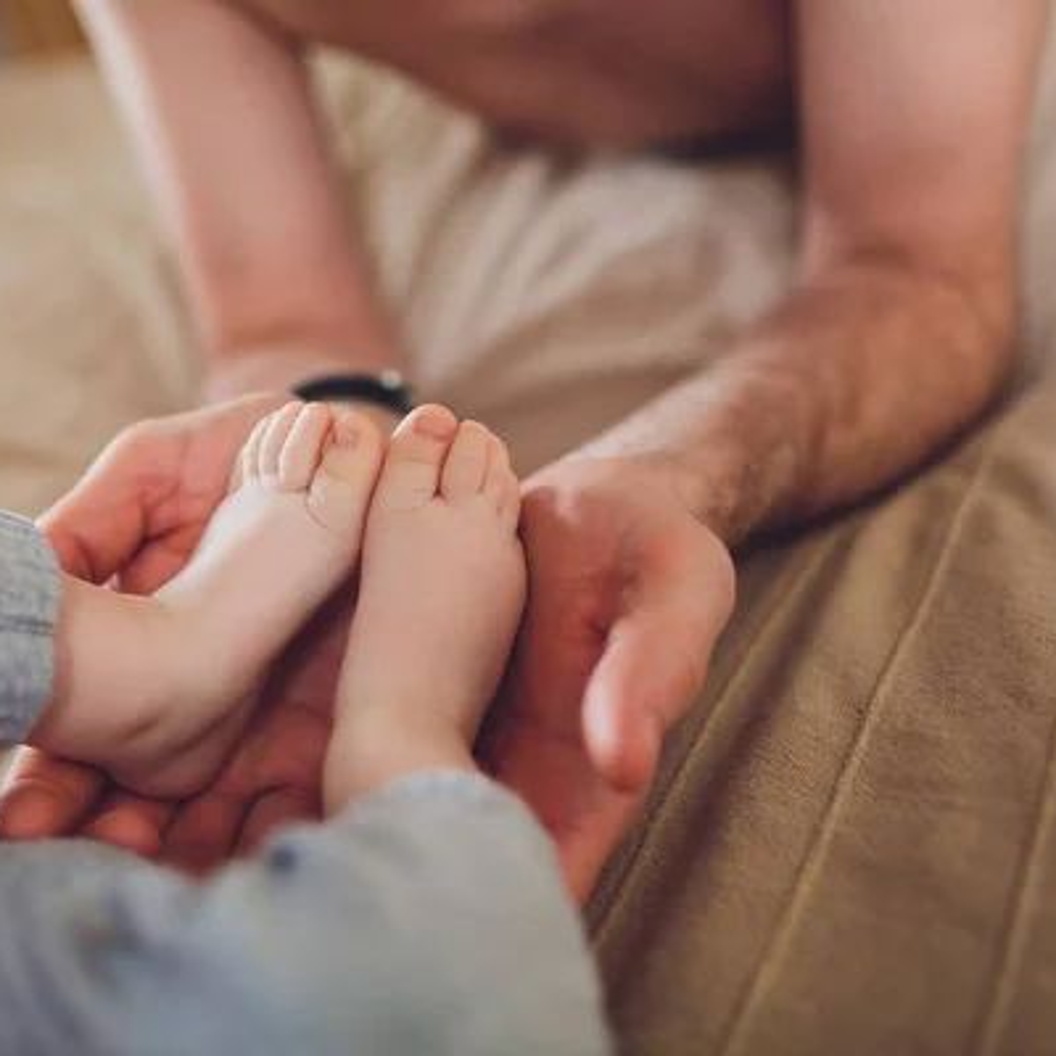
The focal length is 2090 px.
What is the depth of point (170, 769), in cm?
59.7
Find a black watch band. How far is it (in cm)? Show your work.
Position in the image: (360, 389)
Endpoints: (294, 389), (413, 399)
Span in pixels = √((413 - 294)² + (399 - 389)²) = 119 px
Physical span ≈ 4.3 cm
Distance from the camera = focal length · physical span / span in pixels = 2090 · 4.3 / 119 = 75.5 cm
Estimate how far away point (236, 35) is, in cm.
85.4
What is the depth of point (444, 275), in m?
0.896
